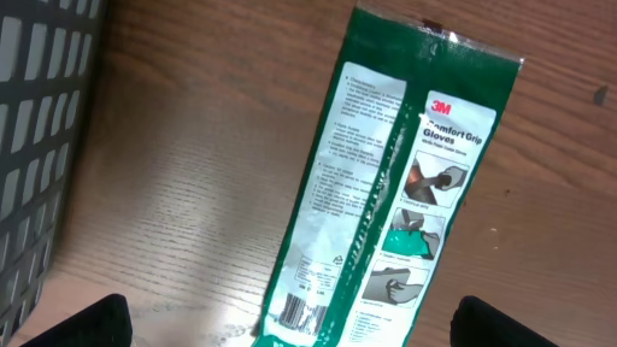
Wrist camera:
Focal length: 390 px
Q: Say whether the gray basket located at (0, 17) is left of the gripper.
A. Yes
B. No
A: A.
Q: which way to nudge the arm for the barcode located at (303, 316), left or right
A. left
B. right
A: B.
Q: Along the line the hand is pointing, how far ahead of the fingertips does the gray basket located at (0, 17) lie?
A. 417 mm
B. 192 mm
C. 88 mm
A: C.
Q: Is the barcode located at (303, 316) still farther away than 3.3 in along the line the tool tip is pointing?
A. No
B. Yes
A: B.
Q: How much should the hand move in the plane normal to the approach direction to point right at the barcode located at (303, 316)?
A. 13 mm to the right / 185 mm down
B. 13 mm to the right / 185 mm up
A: A.
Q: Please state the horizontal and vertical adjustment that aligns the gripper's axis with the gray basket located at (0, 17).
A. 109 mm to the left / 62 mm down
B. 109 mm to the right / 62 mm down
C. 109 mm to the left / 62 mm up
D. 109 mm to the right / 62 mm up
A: C.
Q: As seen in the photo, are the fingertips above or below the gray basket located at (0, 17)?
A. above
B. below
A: B.
